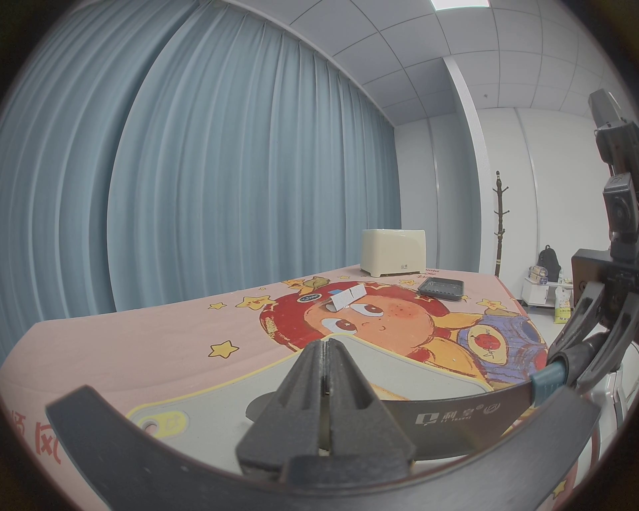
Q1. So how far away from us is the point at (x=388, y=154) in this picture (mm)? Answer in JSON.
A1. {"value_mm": 2273}

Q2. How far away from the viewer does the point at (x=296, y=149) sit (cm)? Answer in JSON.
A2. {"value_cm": 111.1}

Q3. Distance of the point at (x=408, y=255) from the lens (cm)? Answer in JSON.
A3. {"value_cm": 55.8}

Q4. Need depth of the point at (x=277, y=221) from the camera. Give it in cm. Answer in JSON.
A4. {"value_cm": 104.9}

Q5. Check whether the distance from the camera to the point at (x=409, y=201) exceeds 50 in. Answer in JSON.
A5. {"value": true}

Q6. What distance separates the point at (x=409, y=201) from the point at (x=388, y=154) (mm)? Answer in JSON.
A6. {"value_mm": 812}

